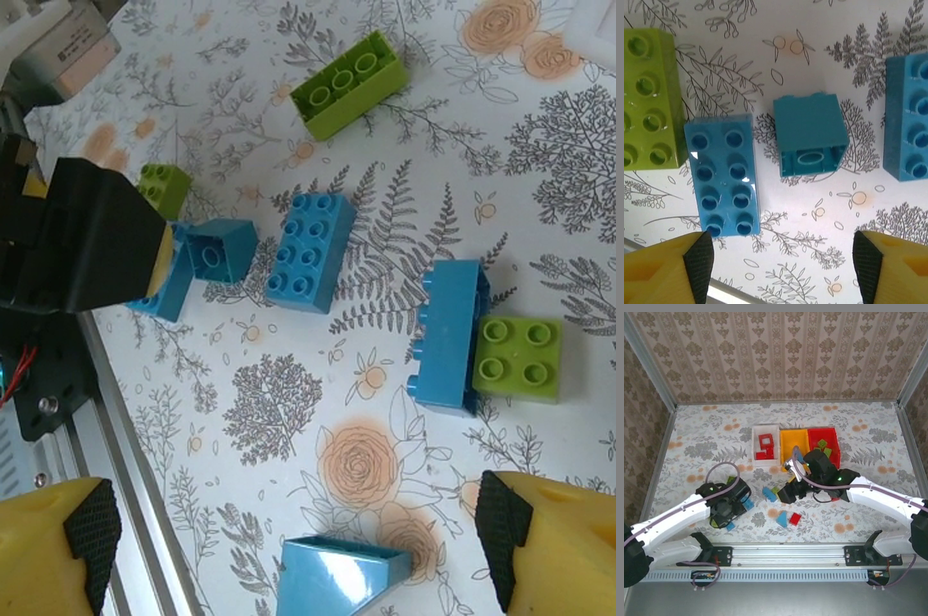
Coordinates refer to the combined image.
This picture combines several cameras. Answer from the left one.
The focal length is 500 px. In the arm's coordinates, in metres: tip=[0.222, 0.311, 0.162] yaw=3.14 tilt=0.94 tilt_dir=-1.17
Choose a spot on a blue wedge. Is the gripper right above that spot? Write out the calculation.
Blue wedge: at (339, 580)
Where the gripper would land: (458, 507)
Error right in the picture: about -0.043 m
Error up in the picture: about -0.027 m
Picture right, in the arm's axes = (cos(yaw), sin(yaw)) = (cos(3.14), sin(3.14)) = (-1.000, 0.002)
Picture up, in the arm's axes = (-sin(yaw), cos(yaw)) = (-0.002, -1.000)
Move = error right * picture right + error up * picture up = -0.043 * (-1.000, 0.002) + (-0.027) * (-0.002, -1.000) = (0.043, 0.027) m
Target = tip + move = (0.222, 0.311) + (0.043, 0.027) = (0.265, 0.338) m
Distance to move = sqrt(0.043^2 + 0.027^2) = 0.051 m
Lined up (within 0.02 m)? 0.051 >= 0.02, so no
